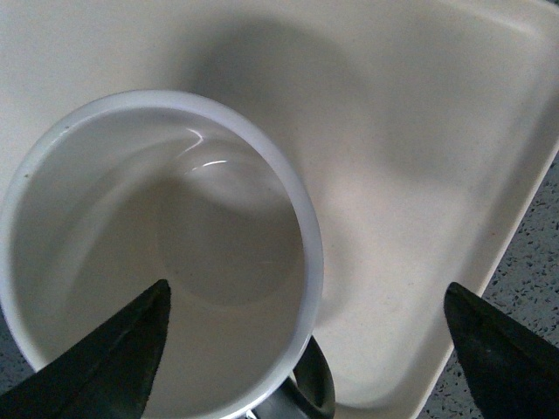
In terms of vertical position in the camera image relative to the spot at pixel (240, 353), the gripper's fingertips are further up.
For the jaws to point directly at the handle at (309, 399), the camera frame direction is down.
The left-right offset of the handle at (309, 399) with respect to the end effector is 2 millimetres to the right.
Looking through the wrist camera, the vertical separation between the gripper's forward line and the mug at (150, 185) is 2 millimetres up.
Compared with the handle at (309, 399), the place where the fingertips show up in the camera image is higher.
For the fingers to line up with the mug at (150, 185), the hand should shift 67 millimetres to the left.
